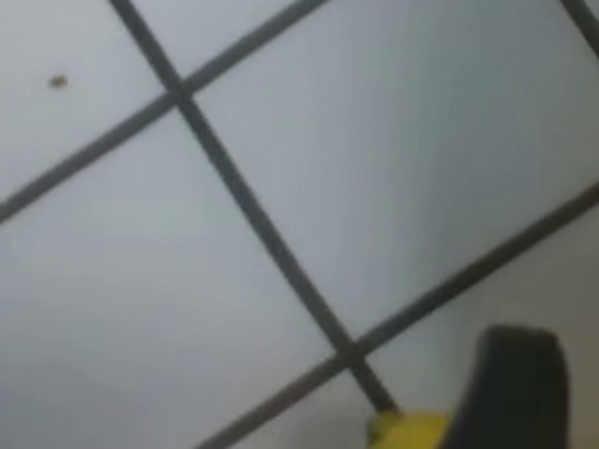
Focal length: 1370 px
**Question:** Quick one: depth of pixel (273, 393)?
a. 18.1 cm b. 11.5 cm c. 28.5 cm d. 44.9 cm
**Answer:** a. 18.1 cm

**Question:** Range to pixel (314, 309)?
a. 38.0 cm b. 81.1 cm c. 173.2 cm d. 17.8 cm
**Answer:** d. 17.8 cm

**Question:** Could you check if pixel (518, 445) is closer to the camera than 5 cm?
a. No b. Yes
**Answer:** a. No

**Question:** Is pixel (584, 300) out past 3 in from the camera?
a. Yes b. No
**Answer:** a. Yes

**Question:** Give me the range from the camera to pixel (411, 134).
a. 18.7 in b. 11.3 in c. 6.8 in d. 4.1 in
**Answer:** c. 6.8 in

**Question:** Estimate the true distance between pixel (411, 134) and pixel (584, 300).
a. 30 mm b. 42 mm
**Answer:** a. 30 mm

